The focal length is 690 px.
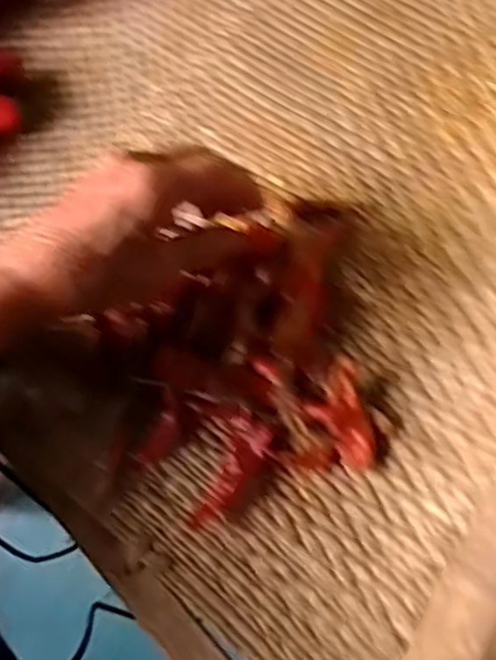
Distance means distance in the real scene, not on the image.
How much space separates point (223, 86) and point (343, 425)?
0.238 metres

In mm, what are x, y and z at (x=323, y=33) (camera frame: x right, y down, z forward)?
(52, -205, 465)

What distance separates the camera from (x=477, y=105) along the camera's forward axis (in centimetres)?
44.8

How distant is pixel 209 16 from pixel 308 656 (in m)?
0.397

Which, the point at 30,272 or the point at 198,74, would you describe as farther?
the point at 198,74

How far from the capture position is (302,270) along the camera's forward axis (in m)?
0.397

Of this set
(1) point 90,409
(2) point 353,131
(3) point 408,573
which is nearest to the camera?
(3) point 408,573

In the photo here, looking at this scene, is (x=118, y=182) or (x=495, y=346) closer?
(x=118, y=182)

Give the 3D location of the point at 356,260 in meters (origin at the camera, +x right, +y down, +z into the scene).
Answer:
(0.065, -0.042, 0.416)

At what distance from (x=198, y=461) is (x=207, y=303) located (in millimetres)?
87

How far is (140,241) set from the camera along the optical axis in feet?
1.043

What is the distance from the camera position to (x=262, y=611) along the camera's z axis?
1.121 ft

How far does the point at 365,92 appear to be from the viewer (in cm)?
45.1

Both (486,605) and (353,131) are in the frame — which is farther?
(353,131)

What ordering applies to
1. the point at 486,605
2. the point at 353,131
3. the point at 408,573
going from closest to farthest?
1. the point at 486,605
2. the point at 408,573
3. the point at 353,131

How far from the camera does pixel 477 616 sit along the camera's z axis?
304 millimetres

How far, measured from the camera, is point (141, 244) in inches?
12.56

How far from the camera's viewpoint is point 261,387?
37.5 centimetres

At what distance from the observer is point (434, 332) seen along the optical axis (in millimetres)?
392

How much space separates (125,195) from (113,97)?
17.6cm

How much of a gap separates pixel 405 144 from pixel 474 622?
0.908ft

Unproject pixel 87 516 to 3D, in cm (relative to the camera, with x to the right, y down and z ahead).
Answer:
(-8.1, 9.4, 35.0)
